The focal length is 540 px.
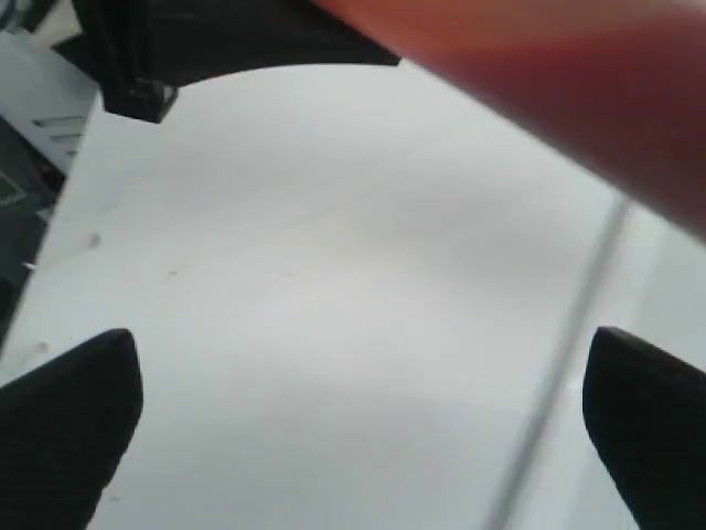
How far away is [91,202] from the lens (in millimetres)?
527

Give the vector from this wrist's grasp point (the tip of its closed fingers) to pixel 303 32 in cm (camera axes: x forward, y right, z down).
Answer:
(3.2, -1.5, -9.2)

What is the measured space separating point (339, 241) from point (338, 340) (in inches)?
3.19

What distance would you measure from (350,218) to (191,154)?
0.221m

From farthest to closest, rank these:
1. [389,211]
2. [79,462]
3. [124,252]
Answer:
[124,252] > [389,211] > [79,462]

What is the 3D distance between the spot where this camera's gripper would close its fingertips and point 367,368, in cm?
18.0

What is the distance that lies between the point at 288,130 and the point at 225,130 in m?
0.077

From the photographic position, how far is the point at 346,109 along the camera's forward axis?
0.485 m

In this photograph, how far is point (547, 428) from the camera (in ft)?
0.802

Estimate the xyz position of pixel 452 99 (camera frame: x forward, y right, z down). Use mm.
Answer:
(441, 81, -115)

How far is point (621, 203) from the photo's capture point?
1.030ft

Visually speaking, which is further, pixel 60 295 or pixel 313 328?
pixel 60 295

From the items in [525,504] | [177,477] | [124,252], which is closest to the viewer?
[525,504]

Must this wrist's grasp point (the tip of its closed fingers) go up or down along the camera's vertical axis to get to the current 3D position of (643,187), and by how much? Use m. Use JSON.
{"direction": "up", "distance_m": 0.045}

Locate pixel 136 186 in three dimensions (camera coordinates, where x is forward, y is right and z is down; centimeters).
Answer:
(51.9, -20.5, -5.4)

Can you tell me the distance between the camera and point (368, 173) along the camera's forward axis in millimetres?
411

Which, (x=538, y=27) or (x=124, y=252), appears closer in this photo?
(x=538, y=27)

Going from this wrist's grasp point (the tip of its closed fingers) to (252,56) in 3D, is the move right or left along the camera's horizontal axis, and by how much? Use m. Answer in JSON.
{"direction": "left", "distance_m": 0.031}

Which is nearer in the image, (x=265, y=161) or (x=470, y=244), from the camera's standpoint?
(x=470, y=244)

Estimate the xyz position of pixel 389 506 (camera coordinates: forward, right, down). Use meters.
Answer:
(0.246, 0.017, 0.118)

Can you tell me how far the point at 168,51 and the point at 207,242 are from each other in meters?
0.269

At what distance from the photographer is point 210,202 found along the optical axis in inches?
18.00

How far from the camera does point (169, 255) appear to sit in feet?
1.395

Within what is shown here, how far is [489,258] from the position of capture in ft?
1.048

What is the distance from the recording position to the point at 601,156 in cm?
11.7

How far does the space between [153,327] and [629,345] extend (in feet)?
1.086

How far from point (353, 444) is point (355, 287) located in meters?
0.099
